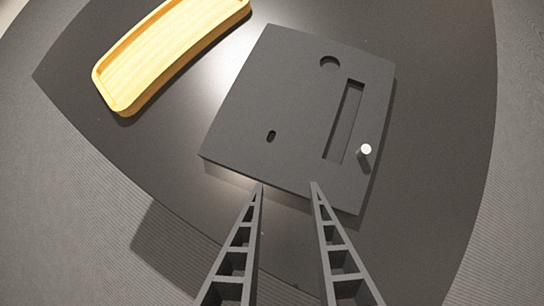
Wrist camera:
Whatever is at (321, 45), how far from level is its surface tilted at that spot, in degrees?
About 0°
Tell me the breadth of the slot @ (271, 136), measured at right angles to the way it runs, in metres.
About 0.009 meters
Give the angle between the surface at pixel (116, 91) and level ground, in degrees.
About 0°
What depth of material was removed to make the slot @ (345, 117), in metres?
About 0.011 meters
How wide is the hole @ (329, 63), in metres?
About 0.027 meters
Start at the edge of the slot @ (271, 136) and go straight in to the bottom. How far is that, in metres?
About 0.010 meters
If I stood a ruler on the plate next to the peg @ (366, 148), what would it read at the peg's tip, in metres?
About 0.023 meters
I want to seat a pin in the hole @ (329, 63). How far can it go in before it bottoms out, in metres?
About 0.008 meters
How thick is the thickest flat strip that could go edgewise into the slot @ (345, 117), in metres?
About 0.024 meters
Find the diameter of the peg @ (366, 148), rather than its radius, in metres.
About 0.011 meters
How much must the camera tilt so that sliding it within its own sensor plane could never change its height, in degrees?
About 16°
